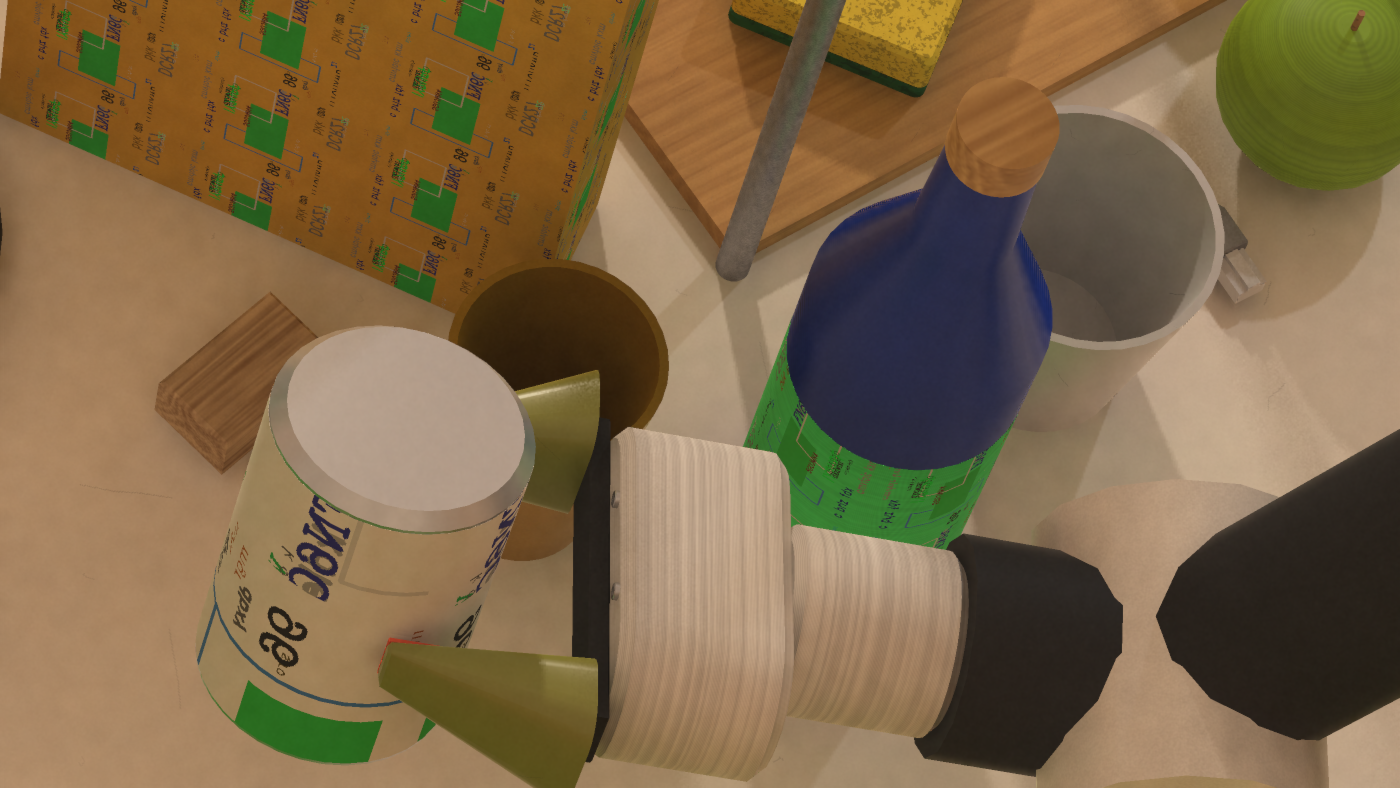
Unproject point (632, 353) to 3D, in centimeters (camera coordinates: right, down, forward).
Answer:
(-2.2, -1.3, 179.3)

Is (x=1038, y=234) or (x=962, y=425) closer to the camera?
(x=962, y=425)

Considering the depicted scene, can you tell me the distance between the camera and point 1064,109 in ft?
6.065

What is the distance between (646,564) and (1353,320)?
18.37 inches

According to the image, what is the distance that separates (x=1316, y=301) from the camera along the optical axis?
6.349 ft

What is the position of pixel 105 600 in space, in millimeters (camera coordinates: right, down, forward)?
(-193, 67, 1813)

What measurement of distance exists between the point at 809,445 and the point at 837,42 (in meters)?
0.240

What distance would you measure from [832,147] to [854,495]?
0.727 feet

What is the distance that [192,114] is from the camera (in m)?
1.835

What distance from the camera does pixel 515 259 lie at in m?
1.832

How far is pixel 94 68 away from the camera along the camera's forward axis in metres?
1.835

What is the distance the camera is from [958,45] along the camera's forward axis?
194.7 cm

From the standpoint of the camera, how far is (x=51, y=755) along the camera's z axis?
1.787 m

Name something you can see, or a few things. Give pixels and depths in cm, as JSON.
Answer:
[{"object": "block", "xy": [231, 382], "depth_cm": 183.0}]

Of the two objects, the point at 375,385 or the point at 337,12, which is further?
the point at 337,12

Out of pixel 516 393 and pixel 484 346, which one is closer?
pixel 516 393

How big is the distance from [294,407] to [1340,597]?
28.8 cm

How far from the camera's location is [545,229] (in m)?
1.808
